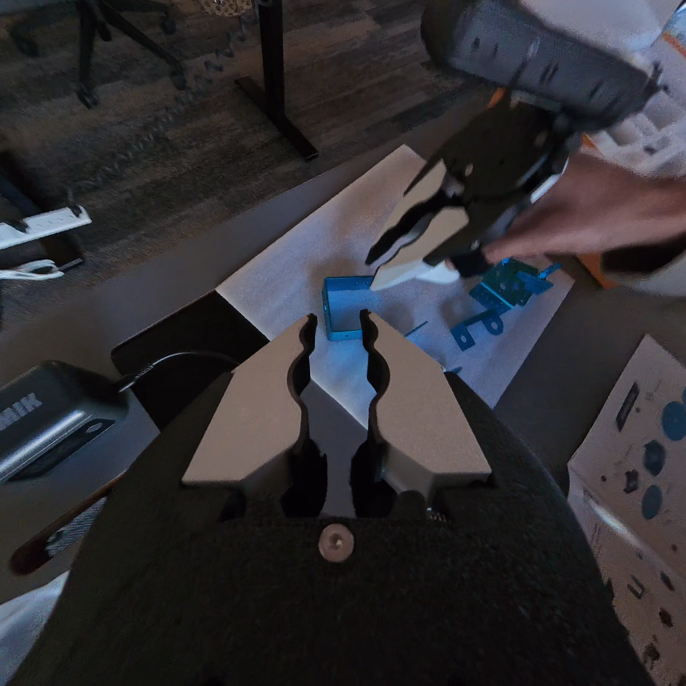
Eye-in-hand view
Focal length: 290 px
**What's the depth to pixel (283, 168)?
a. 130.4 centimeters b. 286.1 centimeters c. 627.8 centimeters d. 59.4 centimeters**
a

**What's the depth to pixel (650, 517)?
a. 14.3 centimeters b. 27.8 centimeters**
b

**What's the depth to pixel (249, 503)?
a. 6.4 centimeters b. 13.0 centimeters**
a

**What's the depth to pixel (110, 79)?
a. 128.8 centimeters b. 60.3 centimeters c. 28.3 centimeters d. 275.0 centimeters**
a

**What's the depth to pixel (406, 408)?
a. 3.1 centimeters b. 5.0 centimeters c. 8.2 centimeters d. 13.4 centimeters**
c

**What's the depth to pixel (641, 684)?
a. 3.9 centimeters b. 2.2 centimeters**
a

